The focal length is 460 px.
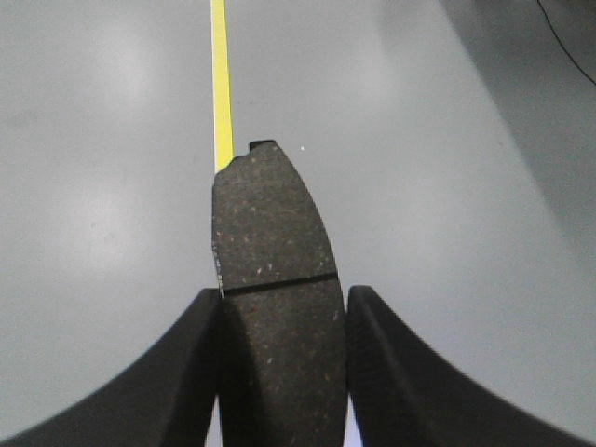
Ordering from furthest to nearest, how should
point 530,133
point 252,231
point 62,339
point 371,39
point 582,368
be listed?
point 371,39
point 530,133
point 582,368
point 62,339
point 252,231

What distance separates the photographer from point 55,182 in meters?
1.184

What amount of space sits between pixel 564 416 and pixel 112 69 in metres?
1.537

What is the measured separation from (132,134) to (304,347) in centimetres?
129.4

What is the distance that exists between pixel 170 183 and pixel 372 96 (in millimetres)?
752

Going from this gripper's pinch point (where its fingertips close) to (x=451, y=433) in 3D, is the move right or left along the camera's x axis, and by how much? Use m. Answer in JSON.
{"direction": "right", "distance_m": 0.020}

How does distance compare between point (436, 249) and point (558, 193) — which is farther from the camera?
point (558, 193)

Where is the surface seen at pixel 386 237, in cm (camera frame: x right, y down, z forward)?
(26.7, 9.1, 122.4)

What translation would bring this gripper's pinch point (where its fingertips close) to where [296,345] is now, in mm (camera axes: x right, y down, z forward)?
(2, 8, 1)

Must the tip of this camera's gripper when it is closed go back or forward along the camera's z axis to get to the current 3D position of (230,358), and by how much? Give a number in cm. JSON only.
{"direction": "back", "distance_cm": 3.8}

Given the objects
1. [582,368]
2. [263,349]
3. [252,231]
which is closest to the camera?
[263,349]

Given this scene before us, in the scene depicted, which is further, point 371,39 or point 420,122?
point 371,39

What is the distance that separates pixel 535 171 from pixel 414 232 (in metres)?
0.506

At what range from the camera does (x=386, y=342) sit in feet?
0.291

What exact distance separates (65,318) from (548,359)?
1.092m

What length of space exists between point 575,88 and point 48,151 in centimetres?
181.8

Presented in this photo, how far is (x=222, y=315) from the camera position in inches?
4.63

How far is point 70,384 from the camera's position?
915mm

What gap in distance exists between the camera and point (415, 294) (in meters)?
1.134

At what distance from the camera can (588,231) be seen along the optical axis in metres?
1.332

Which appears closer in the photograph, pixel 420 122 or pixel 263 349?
pixel 263 349

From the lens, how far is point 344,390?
0.363 ft

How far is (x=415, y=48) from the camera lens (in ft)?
5.777

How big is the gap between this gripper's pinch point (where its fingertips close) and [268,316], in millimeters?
6

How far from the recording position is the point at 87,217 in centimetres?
113.5

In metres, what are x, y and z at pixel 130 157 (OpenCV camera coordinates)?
(-0.427, -0.124, 1.264)

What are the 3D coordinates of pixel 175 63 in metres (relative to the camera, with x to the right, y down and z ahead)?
(-0.367, -0.460, 1.523)
